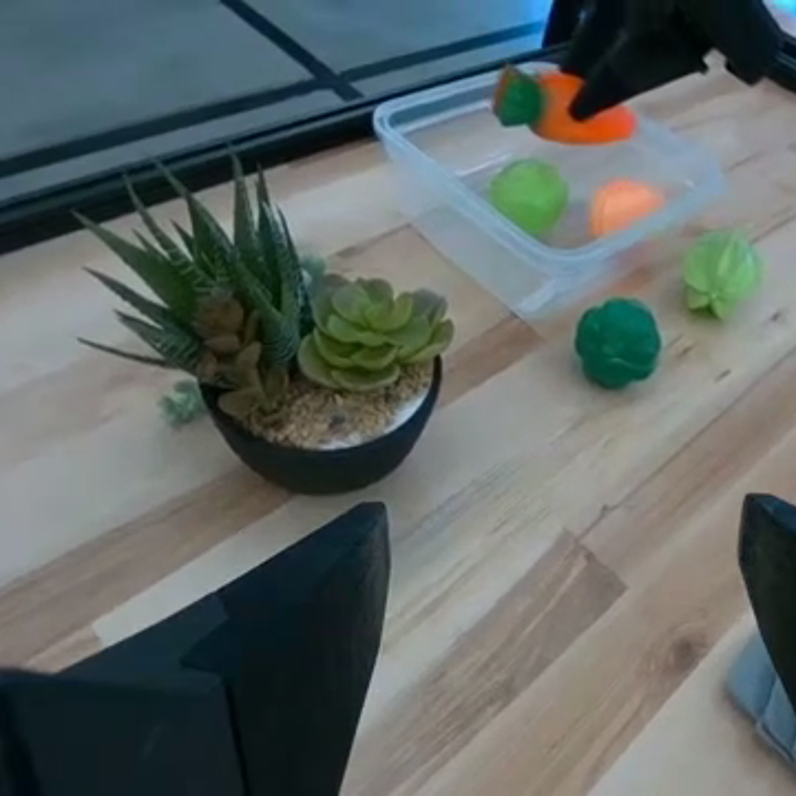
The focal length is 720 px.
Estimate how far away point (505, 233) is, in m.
0.377
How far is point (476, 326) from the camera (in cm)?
42.3
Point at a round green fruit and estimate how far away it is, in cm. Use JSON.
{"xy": [529, 186], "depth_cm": 45.2}
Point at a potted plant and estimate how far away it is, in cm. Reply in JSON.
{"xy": [308, 346], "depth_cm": 29.1}
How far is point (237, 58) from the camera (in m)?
2.283
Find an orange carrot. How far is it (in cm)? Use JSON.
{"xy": [529, 96], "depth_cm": 42.8}
